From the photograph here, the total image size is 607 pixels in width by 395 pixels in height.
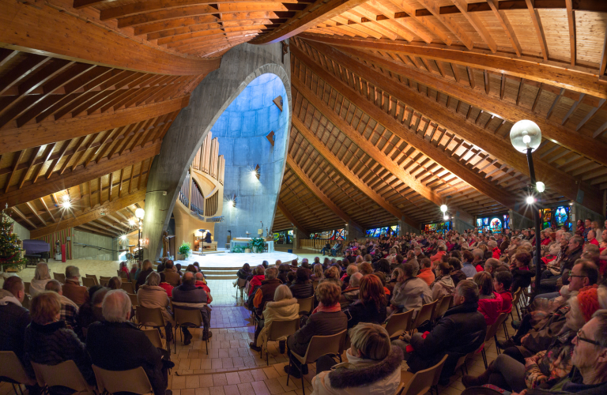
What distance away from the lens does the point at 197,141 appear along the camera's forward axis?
9.68m

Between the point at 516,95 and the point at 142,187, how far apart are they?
1117cm

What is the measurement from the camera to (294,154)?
19828mm

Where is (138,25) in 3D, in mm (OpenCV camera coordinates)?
(-2175, -2269, 4477)

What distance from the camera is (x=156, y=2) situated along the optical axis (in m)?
3.90

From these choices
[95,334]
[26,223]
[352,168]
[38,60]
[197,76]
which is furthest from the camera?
[352,168]

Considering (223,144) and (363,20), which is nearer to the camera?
(363,20)

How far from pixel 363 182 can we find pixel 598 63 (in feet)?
42.5

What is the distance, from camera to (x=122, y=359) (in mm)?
2234

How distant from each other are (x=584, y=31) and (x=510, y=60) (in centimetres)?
154

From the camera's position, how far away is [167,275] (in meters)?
5.70

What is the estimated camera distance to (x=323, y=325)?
9.79 feet

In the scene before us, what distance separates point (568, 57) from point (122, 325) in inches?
264

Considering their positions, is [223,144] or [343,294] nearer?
[343,294]

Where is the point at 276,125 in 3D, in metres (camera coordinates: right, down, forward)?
(-1.53, -4.06, 19.05)

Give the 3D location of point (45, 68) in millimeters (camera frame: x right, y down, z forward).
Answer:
(-3074, -1539, 4039)

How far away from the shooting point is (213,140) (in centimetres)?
1709

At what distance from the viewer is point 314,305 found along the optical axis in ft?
16.0

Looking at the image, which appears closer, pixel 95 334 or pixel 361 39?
pixel 95 334

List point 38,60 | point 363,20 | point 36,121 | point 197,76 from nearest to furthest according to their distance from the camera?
point 38,60 → point 36,121 → point 363,20 → point 197,76

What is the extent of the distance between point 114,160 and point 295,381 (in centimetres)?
772

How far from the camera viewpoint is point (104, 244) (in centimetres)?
1531

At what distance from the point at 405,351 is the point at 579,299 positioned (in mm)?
1306
